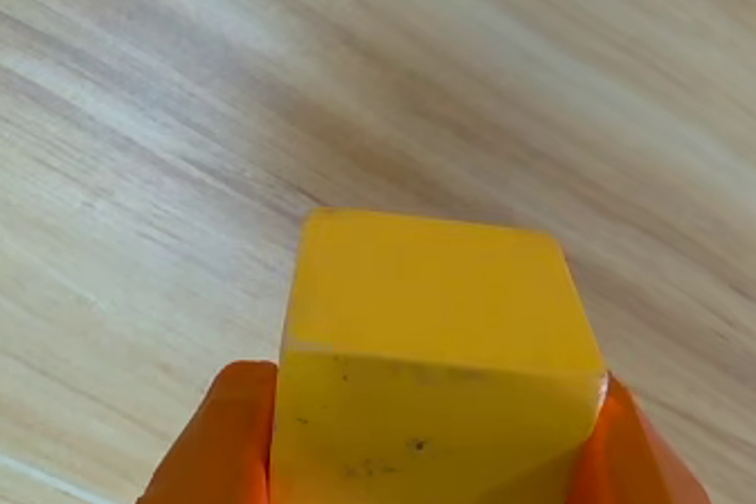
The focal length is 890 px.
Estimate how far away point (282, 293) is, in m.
0.218
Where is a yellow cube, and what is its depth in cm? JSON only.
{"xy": [442, 365], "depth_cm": 11.8}
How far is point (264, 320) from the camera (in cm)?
22.1
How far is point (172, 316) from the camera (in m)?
0.219
